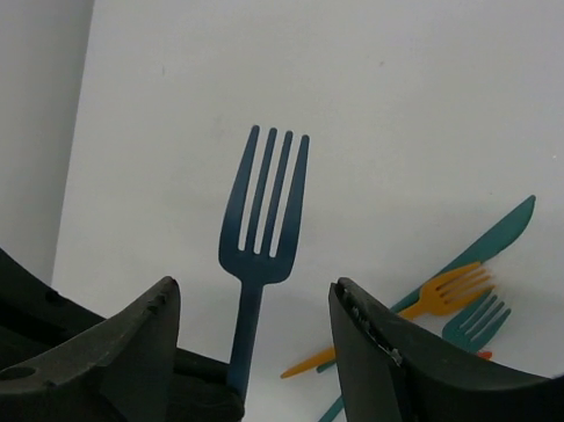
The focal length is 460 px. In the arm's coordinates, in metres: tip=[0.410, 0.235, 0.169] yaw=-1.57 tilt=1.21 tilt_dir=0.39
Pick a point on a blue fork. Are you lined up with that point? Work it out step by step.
Blue fork: pixel (259, 270)
Going straight down, the gripper lands at: (254, 288)
Error right in the picture ≈ 0.008 m
Error up in the picture ≈ 0.004 m
Picture right, in the arm's axes = (cos(yaw), sin(yaw)) = (cos(-1.57), sin(-1.57)) = (0.001, -1.000)
Picture up, in the arm's axes = (-sin(yaw), cos(yaw)) = (1.000, 0.001)
Move = error right × picture right + error up × picture up = 0.008 × (0.001, -1.000) + 0.004 × (1.000, 0.001) = (0.004, -0.008) m
New position = tip + move = (0.410, 0.235) + (0.004, -0.008) = (0.414, 0.227) m
Length of the move = √(0.004² + (-0.008)²) = 0.009 m
Lined up (within 0.02 m)? 0.009 < 0.02, so yes
